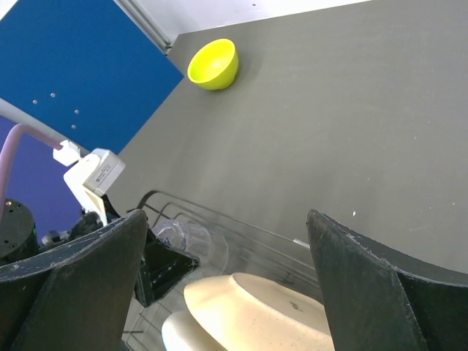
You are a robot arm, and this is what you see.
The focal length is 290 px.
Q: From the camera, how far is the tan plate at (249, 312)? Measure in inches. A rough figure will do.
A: 8 in
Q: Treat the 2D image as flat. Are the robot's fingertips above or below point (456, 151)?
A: below
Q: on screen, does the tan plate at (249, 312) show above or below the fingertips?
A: below
